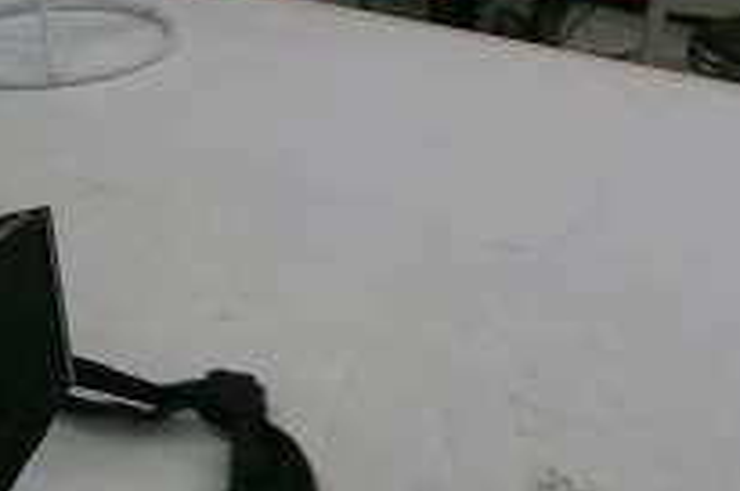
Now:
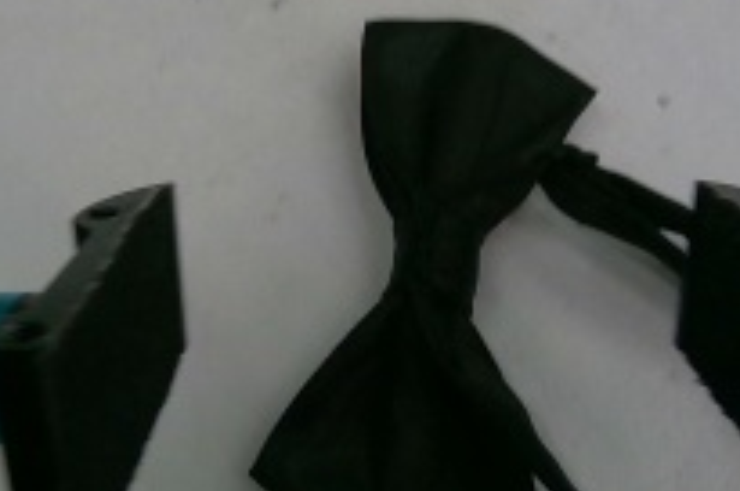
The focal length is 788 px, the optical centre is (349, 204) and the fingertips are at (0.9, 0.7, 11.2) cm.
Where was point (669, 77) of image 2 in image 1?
[78, 309]
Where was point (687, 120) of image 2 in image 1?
[86, 328]
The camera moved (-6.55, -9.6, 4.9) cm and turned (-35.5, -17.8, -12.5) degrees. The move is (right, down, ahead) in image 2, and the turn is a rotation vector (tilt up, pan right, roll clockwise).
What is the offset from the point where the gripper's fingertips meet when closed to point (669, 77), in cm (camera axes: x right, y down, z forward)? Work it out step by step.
In image 1: (78, 309)
Lens distortion: small
Corrected for the turn = (78, 309) rotated by (35.5, 17.8, 12.5) degrees = (361, -246)
Shift in y = -246 - 77 = -323 px
Pixels from centre = -246 - 204 = -450 px
Depth = (focal length × move down - pixels from centre × move ahead) / shift = (788 × (-9.6) - (-450) × 4.9) / (-323) = (-7564.8 - (-2205)) / (-323) = -5359.8 / (-323) = 16.6 cm
Right of the camera = (x - centre x) × depth / focal length = (669 - 349) × 16.6 / 788 = 6.7 cm
Down from the camera = (y - centre y) × depth / focal length = (77 - 204) × 16.6 / 788 = -2.7 cm
From the fingertips = (right, down, depth) - fingertips = (6.7, -2.7, 16.6) - (0.9, 0.7, 11.2) = (5.8, -3.4, 5.4) cm
If I closed now, would that point be between the fingertips? no
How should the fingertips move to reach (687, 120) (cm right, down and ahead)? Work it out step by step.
In image 1: (86, 328)
Lens distortion: small
Corrected for the turn = (86, 328) rotated by (35.5, 17.8, 12.5) degrees = (367, -222)
Shift in y = -222 - 120 = -342 px
Pixels from centre = -222 - 204 = -426 px
Depth = (focal length × move down - pixels from centre × move ahead) / shift = (788 × (-9.6) - (-426) × 4.9) / (-342) = (-7564.8 - (-2087.4)) / (-342) = -5477.4 / (-342) = 16.0 cm
Right of the camera = (x - centre x) × depth / focal length = (687 - 349) × 16.0 / 788 = 6.9 cm
Down from the camera = (y - centre y) × depth / focal length = (120 - 204) × 16.0 / 788 = -1.7 cm
From the fingertips = (right, down, depth) - fingertips = (6.9, -1.7, 16.0) - (0.9, 0.7, 11.2) = (6.0, -2.4, 4.8) cm
If I closed now, would that point be between the fingertips? no
